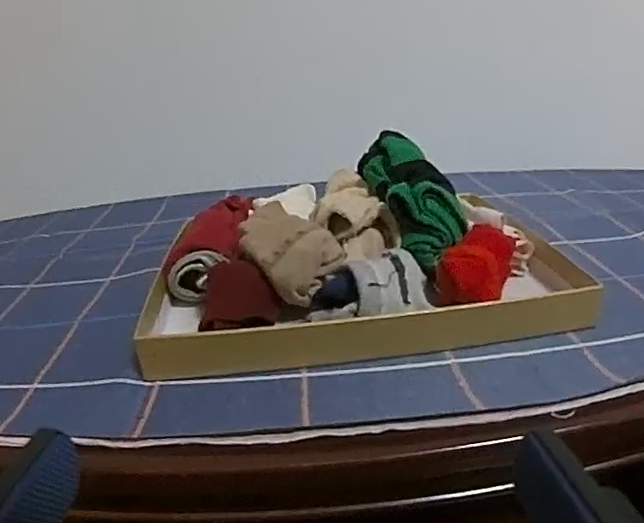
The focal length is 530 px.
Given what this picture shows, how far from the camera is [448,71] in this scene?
74.2 centimetres

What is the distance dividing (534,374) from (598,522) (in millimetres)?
234

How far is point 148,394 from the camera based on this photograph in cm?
29.4

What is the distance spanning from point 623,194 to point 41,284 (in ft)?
2.395

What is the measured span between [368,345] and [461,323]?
59 millimetres

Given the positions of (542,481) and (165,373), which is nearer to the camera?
(542,481)

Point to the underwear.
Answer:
(353, 246)

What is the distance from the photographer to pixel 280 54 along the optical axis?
720 mm

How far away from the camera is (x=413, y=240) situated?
37.0 centimetres

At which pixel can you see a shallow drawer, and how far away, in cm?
[370,337], 31.0 cm

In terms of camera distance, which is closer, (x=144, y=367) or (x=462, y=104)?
(x=144, y=367)

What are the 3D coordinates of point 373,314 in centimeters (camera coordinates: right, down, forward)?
(3.0, 3.1, 31.2)

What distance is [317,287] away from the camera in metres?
0.343

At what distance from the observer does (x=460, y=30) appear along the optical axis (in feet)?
2.363

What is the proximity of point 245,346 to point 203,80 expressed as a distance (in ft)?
1.773

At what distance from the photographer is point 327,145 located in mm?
773

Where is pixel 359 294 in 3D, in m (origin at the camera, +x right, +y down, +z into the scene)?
(0.023, 0.020, 0.319)

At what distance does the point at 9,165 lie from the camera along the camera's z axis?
2.432 ft

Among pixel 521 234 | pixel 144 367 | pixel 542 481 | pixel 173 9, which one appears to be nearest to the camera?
pixel 542 481
